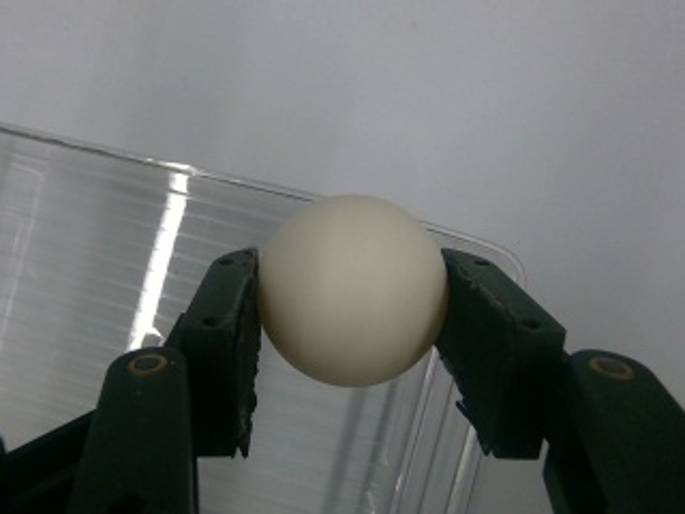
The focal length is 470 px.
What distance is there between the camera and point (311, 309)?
0.077 m

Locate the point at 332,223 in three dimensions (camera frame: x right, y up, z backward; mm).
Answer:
(-2, 6, -82)

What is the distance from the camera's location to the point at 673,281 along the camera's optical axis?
0.744 feet

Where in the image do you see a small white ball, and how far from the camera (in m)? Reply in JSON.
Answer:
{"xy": [352, 290], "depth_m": 0.077}

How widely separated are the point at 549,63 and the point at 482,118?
4.0cm

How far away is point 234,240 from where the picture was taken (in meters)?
0.224

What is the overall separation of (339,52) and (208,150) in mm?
79

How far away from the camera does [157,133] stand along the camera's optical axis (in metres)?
0.224

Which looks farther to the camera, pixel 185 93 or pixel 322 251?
pixel 185 93

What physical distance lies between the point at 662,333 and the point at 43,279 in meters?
0.301

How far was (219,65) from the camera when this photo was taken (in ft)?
0.734

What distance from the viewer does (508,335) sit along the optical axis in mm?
66

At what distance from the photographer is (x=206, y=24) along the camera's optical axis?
8.80 inches

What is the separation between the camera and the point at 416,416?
0.742 feet

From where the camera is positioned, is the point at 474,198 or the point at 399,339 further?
the point at 474,198

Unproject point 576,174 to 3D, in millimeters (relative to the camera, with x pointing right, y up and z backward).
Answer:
(109, 39, -226)

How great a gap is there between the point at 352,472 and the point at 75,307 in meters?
0.160
